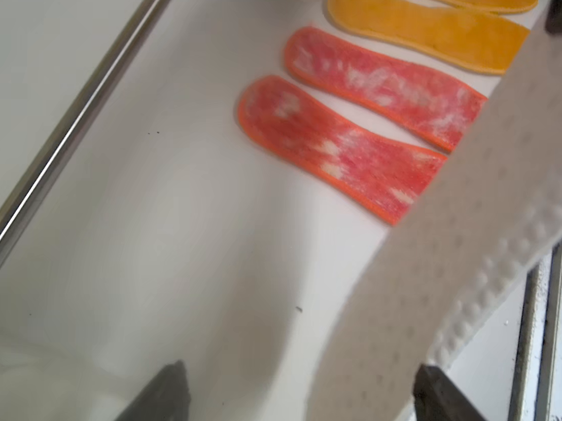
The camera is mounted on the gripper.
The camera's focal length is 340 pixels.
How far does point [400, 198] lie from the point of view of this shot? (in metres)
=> 0.26m
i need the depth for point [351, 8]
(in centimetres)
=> 32cm
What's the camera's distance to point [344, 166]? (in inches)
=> 11in
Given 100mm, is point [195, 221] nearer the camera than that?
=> no
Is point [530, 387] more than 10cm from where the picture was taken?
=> yes
